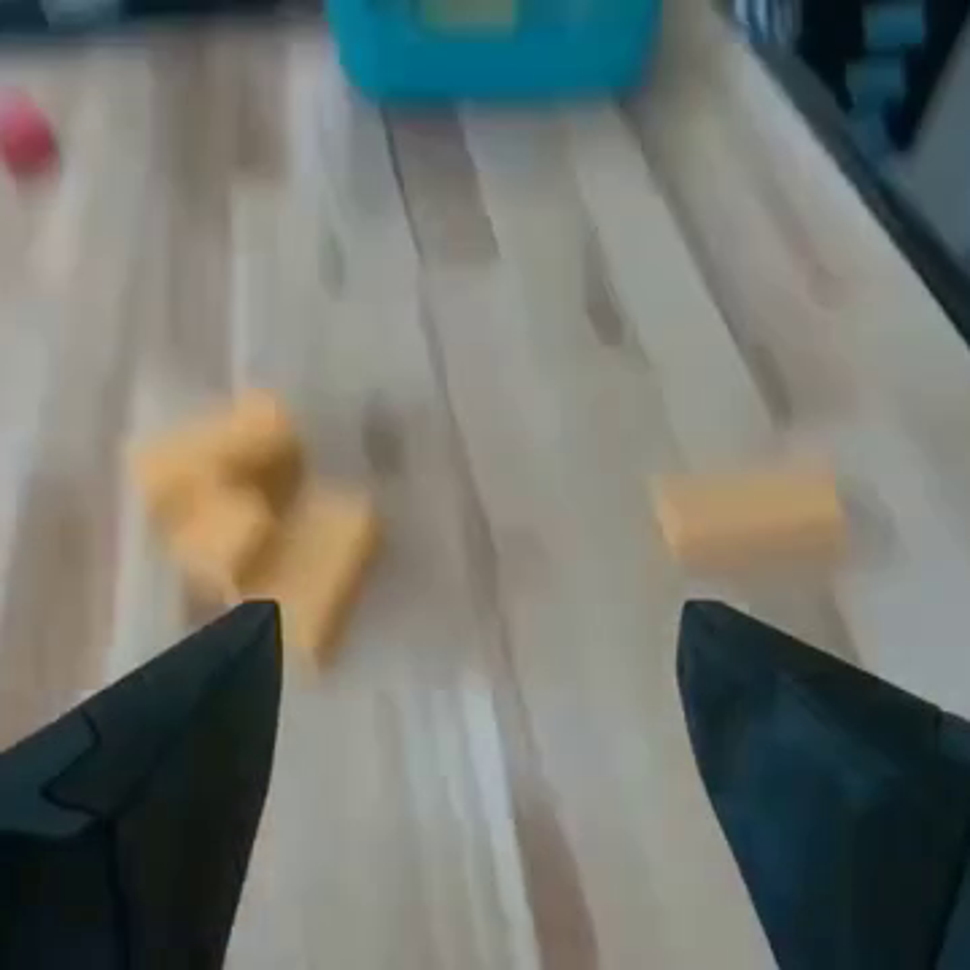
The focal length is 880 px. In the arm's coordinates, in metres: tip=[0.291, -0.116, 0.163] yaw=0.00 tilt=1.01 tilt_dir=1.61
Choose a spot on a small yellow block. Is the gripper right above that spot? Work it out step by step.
Small yellow block: at (742, 521)
Going straight down, the gripper lands at: (494, 939)
Gap right in the picture ≈ 0.095 m
Gap up in the picture ≈ 0.128 m
Picture right, in the arm's axes = (cos(yaw), sin(yaw)) = (cos(0.00), sin(0.00)) = (1.000, 0.000)
Picture up, in the arm's axes = (-sin(yaw), cos(yaw)) = (0.000, 1.000)
Move = gap right × picture right + gap up × picture up = 0.095 × (1.000, 0.000) + 0.128 × (0.000, 1.000) = (0.095, 0.128) m
Target = tip + move = (0.291, -0.116) + (0.095, 0.128) = (0.386, 0.012) m
Length of the move = √(0.095² + 0.128²) = 0.159 m
Lined up (within 0.02 m)? 0.159 ≥ 0.02, so no
